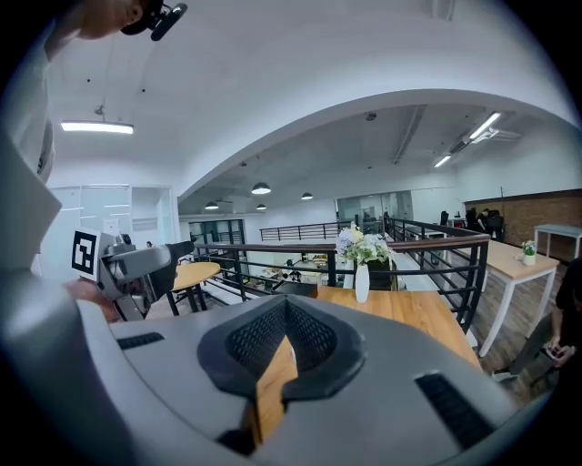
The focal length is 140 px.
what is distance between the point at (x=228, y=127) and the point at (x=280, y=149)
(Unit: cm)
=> 260.3 cm
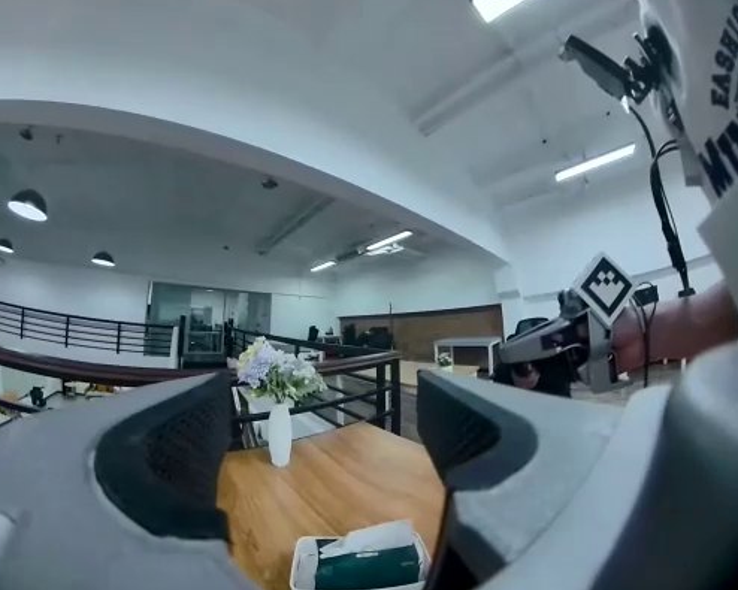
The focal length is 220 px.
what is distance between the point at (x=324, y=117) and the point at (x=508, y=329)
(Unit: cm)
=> 464.4 cm
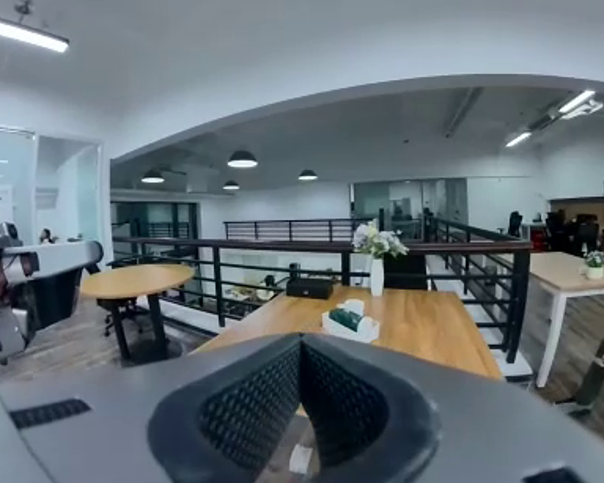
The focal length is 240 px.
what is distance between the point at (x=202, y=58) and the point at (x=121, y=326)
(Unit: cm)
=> 275.9 cm
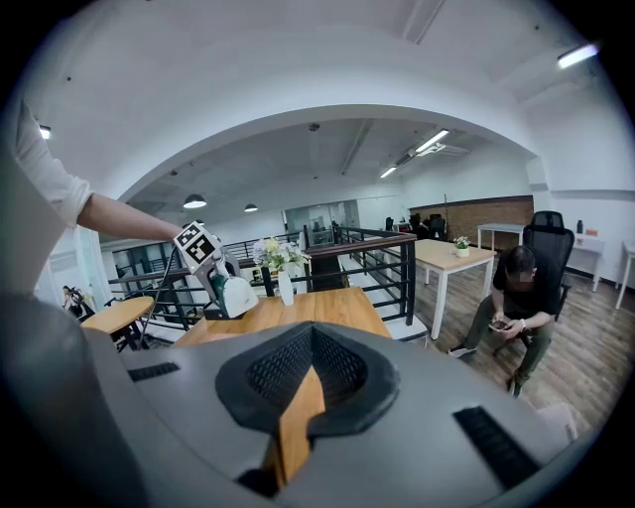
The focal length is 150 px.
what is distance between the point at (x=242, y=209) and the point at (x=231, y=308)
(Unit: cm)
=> 679.2 cm
